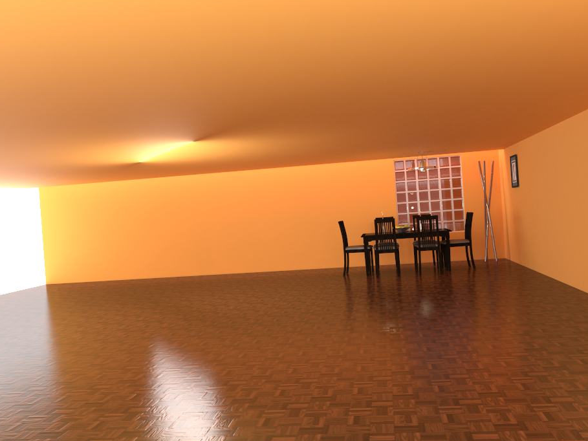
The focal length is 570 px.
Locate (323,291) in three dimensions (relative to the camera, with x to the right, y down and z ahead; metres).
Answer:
(0.35, 0.85, 6.86)

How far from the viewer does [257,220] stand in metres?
9.79

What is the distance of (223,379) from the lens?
3.45 m

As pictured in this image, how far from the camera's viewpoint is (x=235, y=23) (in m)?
2.22

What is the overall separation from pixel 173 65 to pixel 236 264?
7.27 meters

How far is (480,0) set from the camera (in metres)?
2.14

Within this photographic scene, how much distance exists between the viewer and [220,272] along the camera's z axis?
9.92 metres

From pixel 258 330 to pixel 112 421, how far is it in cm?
209

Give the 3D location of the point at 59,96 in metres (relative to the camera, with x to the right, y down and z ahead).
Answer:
(-1.32, -0.70, 3.25)

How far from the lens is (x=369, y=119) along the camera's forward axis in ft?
15.9

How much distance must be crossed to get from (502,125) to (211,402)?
14.2ft

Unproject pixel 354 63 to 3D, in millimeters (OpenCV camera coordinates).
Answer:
(311, -810, 2953)

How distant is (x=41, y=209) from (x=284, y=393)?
865 centimetres

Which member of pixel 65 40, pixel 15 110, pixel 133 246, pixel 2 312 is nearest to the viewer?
pixel 65 40

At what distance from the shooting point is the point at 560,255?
6.24 meters

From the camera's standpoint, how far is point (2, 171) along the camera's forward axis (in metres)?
7.00

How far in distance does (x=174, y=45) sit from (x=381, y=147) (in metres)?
4.99

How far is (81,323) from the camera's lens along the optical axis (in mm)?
5861

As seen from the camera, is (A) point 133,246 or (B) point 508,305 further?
(A) point 133,246

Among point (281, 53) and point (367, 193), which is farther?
point (367, 193)

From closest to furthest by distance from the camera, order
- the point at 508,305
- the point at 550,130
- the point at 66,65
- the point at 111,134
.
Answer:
the point at 66,65 < the point at 111,134 < the point at 508,305 < the point at 550,130

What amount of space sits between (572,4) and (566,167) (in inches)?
157
